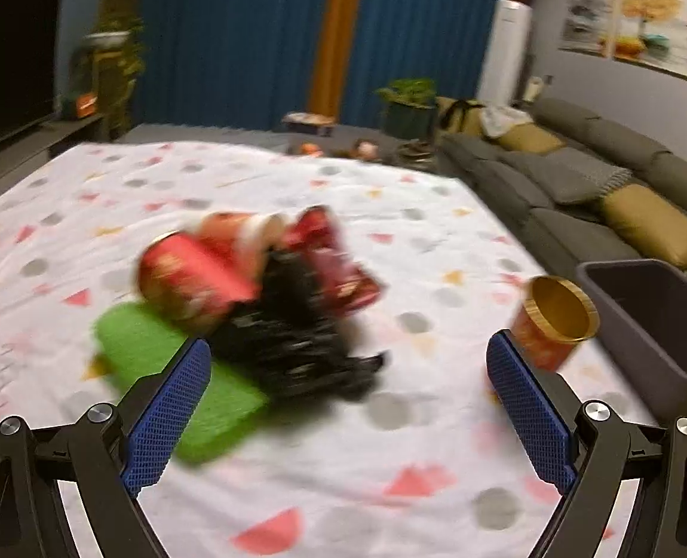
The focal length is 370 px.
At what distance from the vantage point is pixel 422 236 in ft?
1.489

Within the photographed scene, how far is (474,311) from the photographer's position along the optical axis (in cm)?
34.3

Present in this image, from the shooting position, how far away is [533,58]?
264.3 centimetres

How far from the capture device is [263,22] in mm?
2490

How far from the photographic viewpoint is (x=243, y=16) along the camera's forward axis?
2.427 m

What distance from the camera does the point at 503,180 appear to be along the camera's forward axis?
5.721 feet

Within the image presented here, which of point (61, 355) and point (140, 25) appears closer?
point (61, 355)

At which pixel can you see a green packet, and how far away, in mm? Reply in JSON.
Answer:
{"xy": [222, 411], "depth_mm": 184}

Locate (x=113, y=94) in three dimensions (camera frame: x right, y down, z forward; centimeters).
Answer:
(-147.3, -112.1, 174.6)

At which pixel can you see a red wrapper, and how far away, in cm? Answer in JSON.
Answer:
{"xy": [336, 260], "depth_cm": 26.9}

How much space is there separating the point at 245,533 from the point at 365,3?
11.282ft

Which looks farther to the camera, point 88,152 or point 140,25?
point 140,25

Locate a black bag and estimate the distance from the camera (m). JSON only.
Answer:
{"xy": [294, 344], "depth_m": 0.212}

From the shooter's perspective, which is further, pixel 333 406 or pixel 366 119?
pixel 366 119

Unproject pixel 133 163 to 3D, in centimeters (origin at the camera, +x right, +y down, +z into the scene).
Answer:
(-34.3, -17.7, 49.9)

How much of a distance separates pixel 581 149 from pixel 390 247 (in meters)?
2.374

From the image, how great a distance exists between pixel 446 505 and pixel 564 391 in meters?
0.147

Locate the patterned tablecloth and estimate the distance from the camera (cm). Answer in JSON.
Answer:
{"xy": [55, 242], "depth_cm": 30.2}

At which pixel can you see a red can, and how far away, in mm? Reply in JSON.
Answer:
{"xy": [187, 278], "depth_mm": 221}

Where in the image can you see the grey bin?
(671, 332)

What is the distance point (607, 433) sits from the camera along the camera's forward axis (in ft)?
0.198

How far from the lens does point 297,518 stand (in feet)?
0.541

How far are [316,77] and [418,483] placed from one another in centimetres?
326.7
